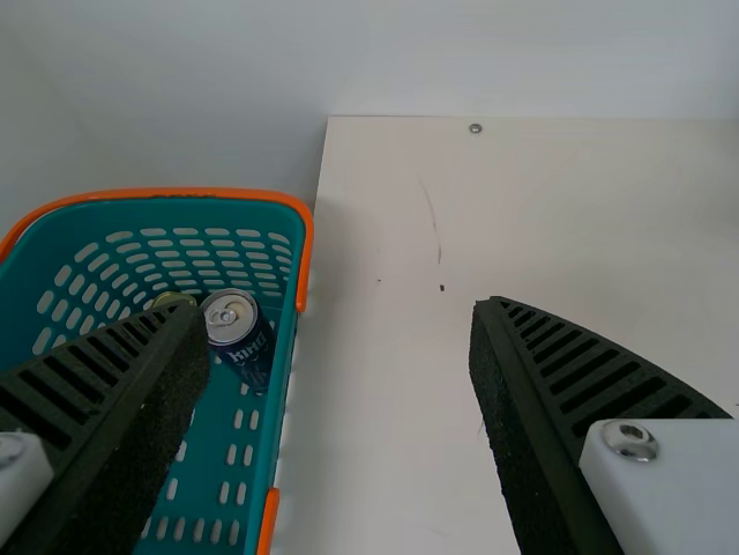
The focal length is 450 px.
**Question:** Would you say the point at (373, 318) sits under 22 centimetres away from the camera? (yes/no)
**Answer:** no

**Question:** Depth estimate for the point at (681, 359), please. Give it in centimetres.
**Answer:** approx. 36.8 centimetres

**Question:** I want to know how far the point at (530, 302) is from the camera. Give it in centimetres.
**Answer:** approx. 40.1 centimetres

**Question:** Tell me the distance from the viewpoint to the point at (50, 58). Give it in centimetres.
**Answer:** approx. 47.9 centimetres

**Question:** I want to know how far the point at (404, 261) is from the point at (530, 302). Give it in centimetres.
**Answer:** approx. 11.9 centimetres

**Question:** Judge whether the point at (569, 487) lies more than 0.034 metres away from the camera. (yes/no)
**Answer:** yes

